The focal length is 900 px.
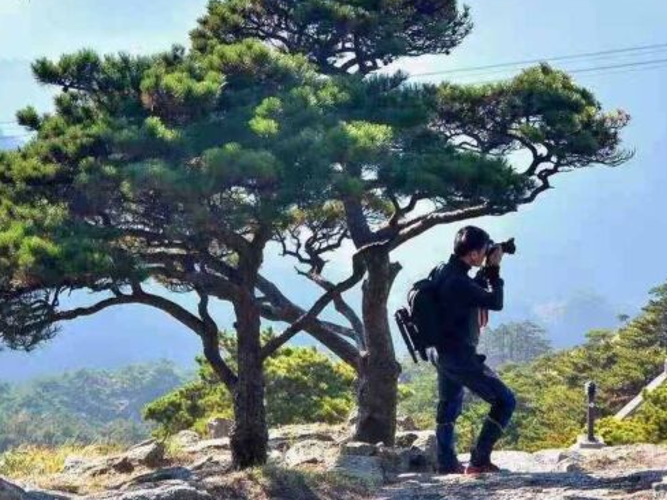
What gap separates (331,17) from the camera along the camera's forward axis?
35.8 feet

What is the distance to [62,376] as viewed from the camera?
75.4 meters

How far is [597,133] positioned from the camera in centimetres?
1043

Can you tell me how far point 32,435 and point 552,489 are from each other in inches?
2008

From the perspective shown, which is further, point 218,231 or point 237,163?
point 218,231

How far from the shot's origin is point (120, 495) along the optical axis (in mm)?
4493

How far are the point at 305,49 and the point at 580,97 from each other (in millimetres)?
3542

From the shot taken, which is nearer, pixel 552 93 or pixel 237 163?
pixel 237 163

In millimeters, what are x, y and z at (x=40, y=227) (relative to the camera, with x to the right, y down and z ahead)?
(-2528, -206, 7956)

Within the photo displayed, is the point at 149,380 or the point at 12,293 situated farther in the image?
the point at 149,380

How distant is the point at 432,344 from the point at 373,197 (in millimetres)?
3310

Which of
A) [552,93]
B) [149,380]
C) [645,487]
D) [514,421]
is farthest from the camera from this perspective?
[149,380]

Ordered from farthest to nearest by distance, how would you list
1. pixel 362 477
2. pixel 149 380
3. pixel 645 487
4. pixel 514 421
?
pixel 149 380, pixel 514 421, pixel 362 477, pixel 645 487

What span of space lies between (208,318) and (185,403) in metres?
14.8

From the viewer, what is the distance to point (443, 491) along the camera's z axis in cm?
670

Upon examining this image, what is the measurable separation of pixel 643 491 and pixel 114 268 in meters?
4.54

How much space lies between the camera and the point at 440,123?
11080mm

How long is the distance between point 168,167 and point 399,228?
396cm

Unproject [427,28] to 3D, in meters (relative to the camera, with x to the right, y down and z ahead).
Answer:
(1.21, -2.86, 11.44)

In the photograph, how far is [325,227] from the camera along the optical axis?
447 inches

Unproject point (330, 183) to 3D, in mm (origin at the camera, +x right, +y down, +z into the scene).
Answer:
(-27, -567, 7661)

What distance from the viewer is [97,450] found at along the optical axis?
13.0m

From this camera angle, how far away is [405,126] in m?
9.32
